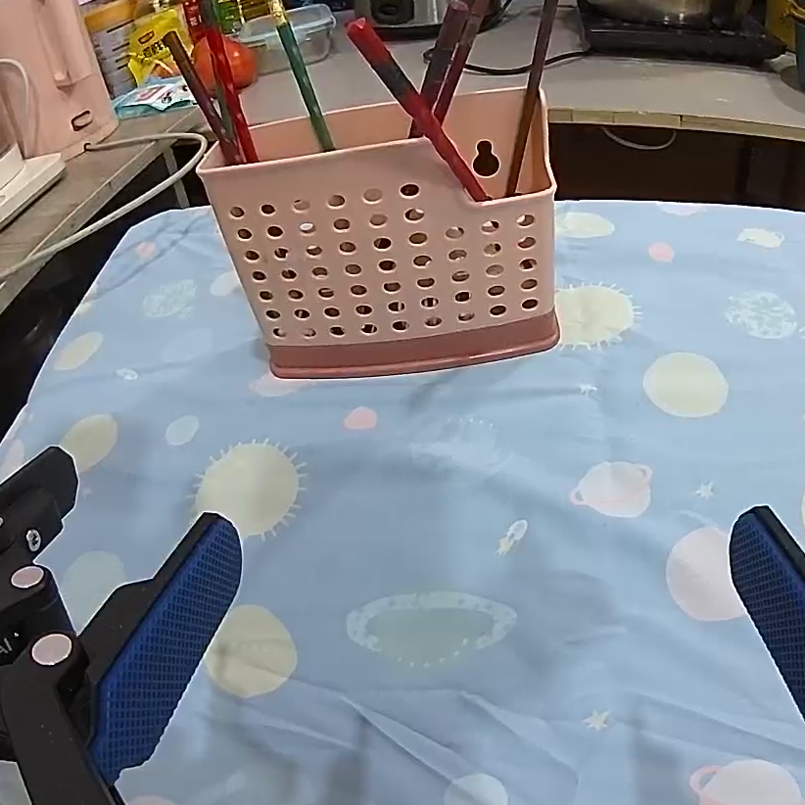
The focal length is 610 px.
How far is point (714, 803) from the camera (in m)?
0.175
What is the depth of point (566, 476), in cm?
30.0
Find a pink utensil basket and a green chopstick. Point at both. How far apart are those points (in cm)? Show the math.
Pink utensil basket: pixel (365, 260), depth: about 31.8 cm
Green chopstick: pixel (278, 8), depth: about 28.9 cm
Difference in the image plane: about 15.4 cm
Depth difference = 31.8 - 28.9 = 2.9 cm
Straight-line distance = sqrt(difference in the image plane^2 + depth difference^2) = sqrt(15.4^2 + 2.9^2) = 15.7 cm
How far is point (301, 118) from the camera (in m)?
0.322
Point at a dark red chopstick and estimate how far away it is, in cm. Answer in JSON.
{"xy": [360, 30], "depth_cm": 19.0}
